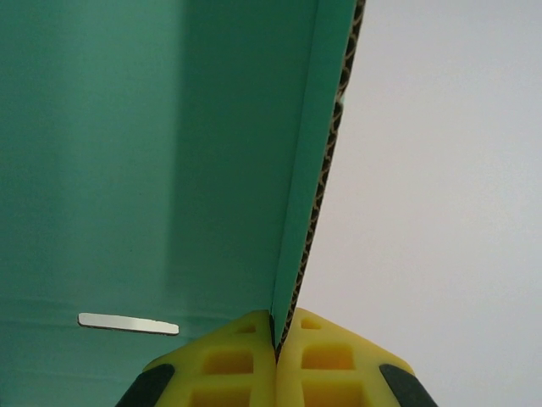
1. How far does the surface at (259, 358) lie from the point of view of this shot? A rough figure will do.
0.07 m.
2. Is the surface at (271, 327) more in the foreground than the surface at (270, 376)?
No.
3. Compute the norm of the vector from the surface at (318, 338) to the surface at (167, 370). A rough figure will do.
0.03 m.
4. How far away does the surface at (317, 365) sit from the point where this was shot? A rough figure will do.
0.07 m.
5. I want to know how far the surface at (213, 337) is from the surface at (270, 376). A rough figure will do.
0.02 m.
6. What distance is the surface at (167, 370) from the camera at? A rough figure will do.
0.06 m.
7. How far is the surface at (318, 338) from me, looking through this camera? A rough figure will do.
0.07 m.
